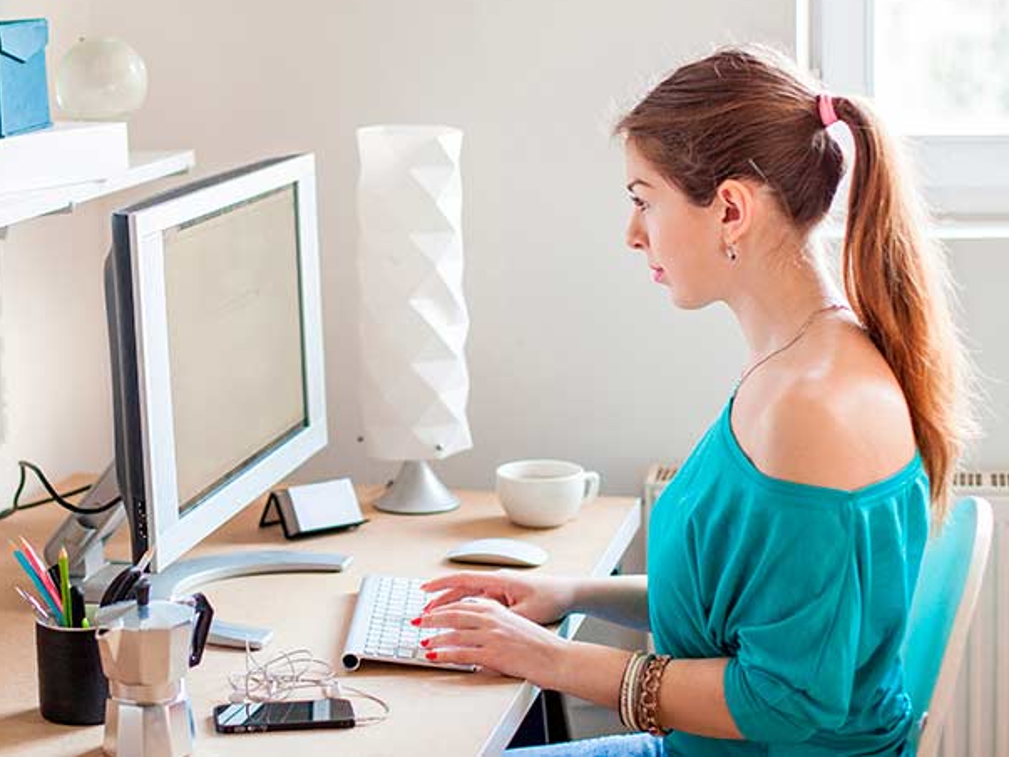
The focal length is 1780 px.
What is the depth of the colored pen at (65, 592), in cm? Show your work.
Edge pixels: (62, 549), (68, 625)
Actual size across the view ≈ 7.2 cm
Apparent size = sqrt((68 - 62)^2 + (625 - 549)^2) = 76 px
Distance = focal length * actual size / apparent size = 1780 * 7.2 / 76 = 168.6 cm
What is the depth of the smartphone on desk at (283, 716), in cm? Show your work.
Edge pixels: (212, 718), (354, 712)
Actual size across the view ≈ 13.1 cm
Apparent size = sqrt((354 - 212)^2 + (718 - 712)^2) = 142 px
Distance = focal length * actual size / apparent size = 1780 * 13.1 / 142 = 164.2 cm
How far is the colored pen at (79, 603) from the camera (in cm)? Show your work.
Edge pixels: (76, 586), (78, 627)
Actual size across the view ≈ 3.9 cm
Apparent size = sqrt((78 - 76)^2 + (627 - 586)^2) = 41 px
Distance = focal length * actual size / apparent size = 1780 * 3.9 / 41 = 169.3 cm
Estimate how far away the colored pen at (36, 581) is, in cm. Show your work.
Edge pixels: (17, 548), (59, 622)
Actual size across the view ≈ 8.1 cm
Apparent size = sqrt((59 - 17)^2 + (622 - 548)^2) = 85 px
Distance = focal length * actual size / apparent size = 1780 * 8.1 / 85 = 169.6 cm
